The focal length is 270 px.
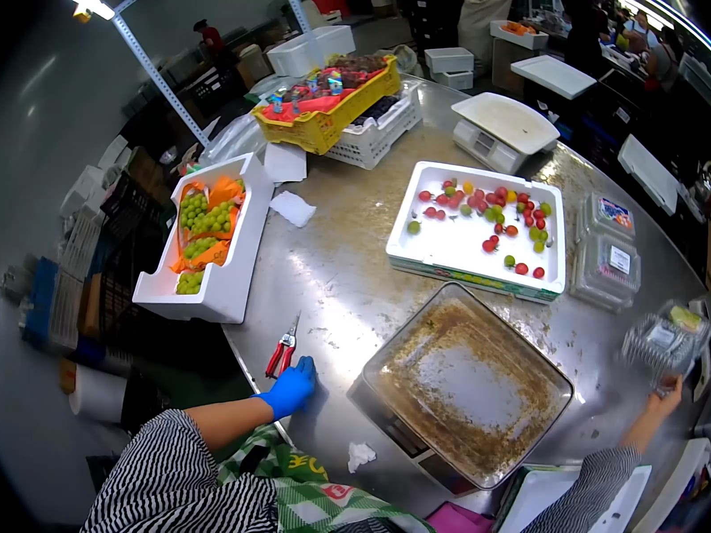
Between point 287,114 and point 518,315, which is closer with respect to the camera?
point 518,315

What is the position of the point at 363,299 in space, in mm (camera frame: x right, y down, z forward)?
(18, 78, 634)

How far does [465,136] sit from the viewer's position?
2.356ft

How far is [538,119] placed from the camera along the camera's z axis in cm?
60.9

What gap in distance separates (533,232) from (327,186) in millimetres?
625

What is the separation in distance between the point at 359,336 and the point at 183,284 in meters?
0.509

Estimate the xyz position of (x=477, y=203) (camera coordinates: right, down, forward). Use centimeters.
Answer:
(31.3, -16.3, 63.7)

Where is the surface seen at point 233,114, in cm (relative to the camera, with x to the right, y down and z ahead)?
(-70.8, -87.1, 127.6)

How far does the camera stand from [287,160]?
85.7 cm

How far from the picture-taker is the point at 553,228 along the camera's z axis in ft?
1.743

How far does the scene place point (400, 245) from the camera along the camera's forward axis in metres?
0.592

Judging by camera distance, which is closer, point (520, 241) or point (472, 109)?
point (520, 241)

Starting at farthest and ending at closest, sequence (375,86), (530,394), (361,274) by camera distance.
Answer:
(375,86) → (361,274) → (530,394)

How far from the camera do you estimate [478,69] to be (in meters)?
2.277

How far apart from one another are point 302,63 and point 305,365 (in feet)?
5.212

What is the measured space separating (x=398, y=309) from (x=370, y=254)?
0.530 ft

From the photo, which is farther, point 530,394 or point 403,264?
point 403,264

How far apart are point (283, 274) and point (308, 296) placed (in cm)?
10.5

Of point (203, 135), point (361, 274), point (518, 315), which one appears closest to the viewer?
point (518, 315)

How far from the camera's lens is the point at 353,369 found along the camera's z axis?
22.00 inches

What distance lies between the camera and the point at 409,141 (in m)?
0.866

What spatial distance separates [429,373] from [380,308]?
0.216 metres

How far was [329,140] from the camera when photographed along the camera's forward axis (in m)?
0.749
